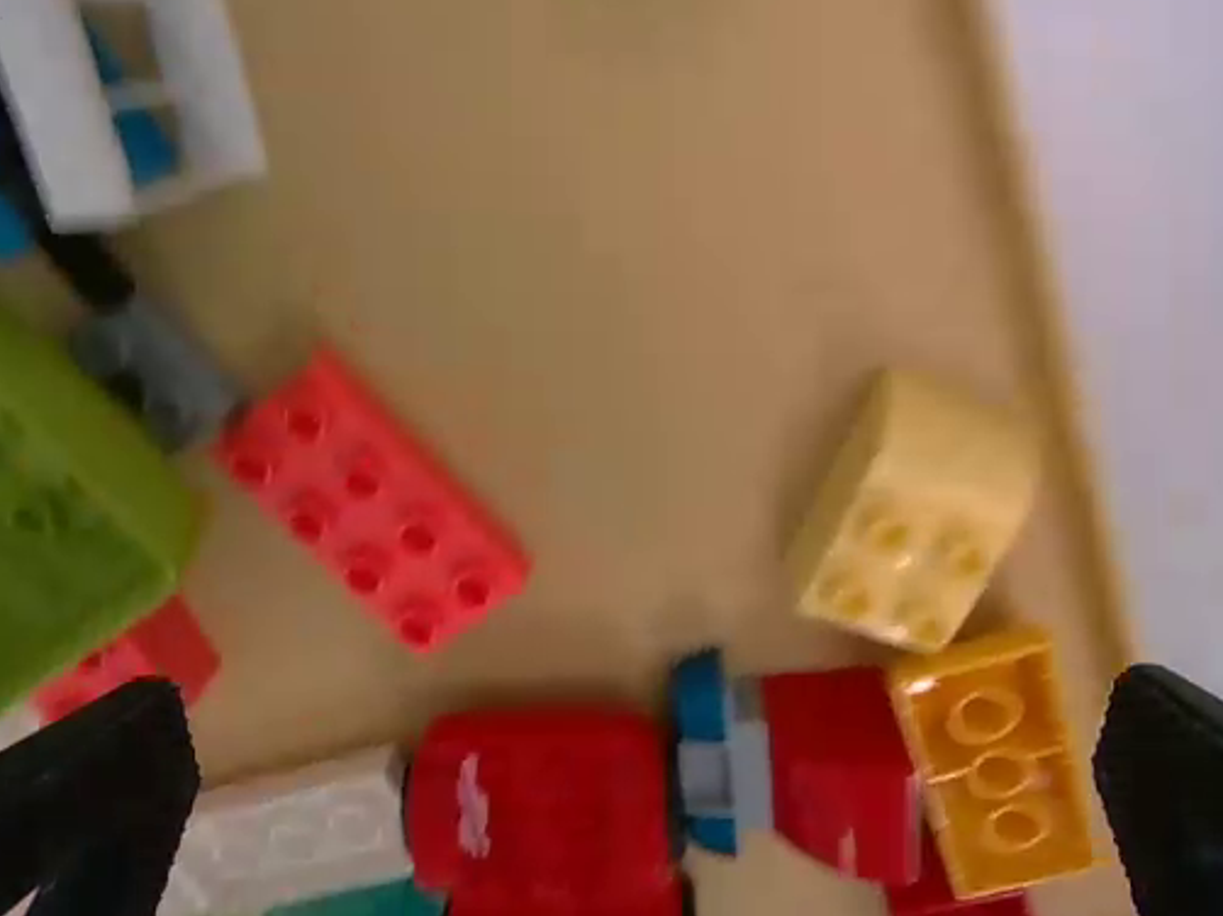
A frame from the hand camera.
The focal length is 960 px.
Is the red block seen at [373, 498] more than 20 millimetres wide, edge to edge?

yes

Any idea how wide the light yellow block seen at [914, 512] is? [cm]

4 centimetres

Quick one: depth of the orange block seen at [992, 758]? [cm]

20 centimetres

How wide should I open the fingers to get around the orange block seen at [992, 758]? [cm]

3 centimetres

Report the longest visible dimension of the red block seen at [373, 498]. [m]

0.06 metres

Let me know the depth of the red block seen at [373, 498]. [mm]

193 millimetres

